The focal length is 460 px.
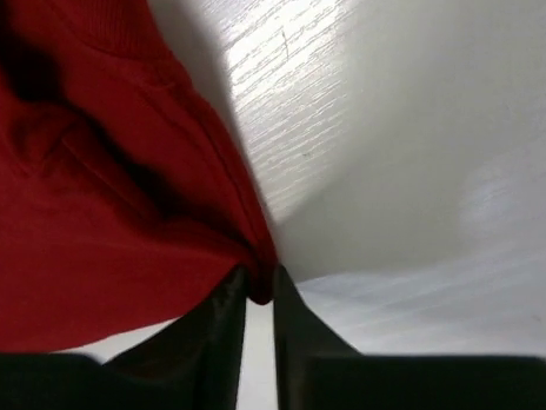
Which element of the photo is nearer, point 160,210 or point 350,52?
point 350,52

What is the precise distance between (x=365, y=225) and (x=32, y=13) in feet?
0.350

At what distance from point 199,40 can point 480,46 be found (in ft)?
0.218

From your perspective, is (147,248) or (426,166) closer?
(426,166)

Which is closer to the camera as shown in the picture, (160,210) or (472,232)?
(472,232)

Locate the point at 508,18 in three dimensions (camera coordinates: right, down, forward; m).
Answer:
(0.048, -0.038, 0.094)

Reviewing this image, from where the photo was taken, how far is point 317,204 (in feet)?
0.431

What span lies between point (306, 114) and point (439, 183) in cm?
3.8

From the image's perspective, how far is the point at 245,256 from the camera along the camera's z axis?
0.143 meters

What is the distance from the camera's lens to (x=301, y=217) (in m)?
0.135

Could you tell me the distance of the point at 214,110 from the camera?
0.125 m

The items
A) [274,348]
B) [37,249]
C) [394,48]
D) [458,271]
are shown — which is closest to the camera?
[274,348]

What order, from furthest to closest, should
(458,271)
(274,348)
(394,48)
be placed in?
(458,271)
(394,48)
(274,348)

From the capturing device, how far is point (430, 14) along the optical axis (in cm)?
9.9

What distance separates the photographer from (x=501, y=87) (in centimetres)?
10.1

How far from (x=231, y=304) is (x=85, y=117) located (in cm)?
7.1

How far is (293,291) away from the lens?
121 mm

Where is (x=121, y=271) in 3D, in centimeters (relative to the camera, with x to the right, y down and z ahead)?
(-5.2, 2.3, 16.0)

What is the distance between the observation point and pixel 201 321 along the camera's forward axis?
98 millimetres

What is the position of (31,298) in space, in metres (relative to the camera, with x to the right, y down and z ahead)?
(-0.097, 0.037, 0.183)

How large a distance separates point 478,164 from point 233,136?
0.209ft

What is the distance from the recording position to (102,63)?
12.3 centimetres

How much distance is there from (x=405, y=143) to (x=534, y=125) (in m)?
0.029
